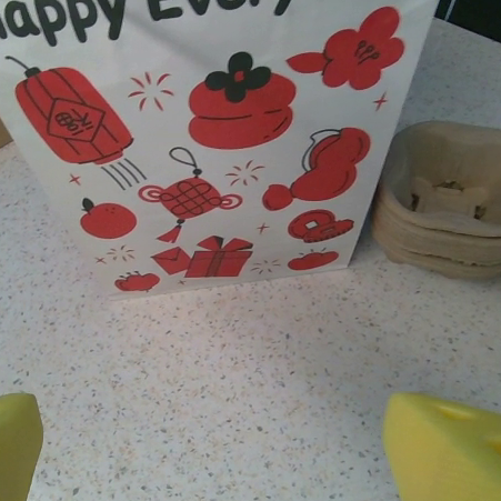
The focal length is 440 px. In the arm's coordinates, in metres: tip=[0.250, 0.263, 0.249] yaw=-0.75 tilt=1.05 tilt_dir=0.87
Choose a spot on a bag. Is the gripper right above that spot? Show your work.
Bag: at (193, 127)
Where the gripper would land: (242, 499)
Offset right in the picture: about -0.012 m
Offset up in the picture: about 0.157 m
Picture right, in the arm's axes = (cos(yaw), sin(yaw)) = (cos(-0.75), sin(-0.75)) = (0.732, -0.682)
Picture up, in the arm's axes = (-sin(yaw), cos(yaw)) = (0.682, 0.732)
Move = offset right * picture right + offset up * picture up = -0.012 * (0.732, -0.682) + 0.157 * (0.682, 0.732) = (0.098, 0.123) m
New position = tip + move = (0.250, 0.263) + (0.098, 0.123) = (0.348, 0.386) m
Distance to move = sqrt(0.098^2 + 0.123^2) = 0.157 m
Lined up (within 0.02 m)? 0.157 >= 0.02, so no
